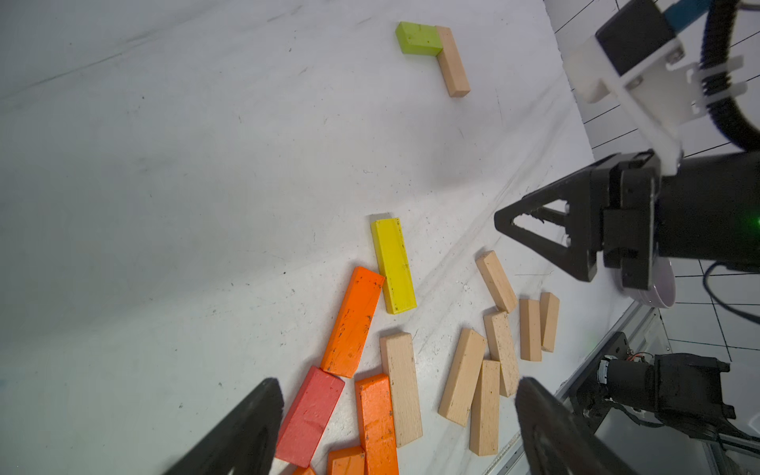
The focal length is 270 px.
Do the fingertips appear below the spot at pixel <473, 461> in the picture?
No.

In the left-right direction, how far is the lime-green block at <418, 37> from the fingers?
3 cm to the right, more or less.

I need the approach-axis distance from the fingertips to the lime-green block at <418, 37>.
Roughly 35 cm ahead of the tips.

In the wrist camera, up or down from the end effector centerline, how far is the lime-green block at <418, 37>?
Moving 15 cm up aligns it.

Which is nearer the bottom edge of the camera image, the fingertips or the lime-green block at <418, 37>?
The fingertips are closer to the bottom edge than the lime-green block at <418, 37>.

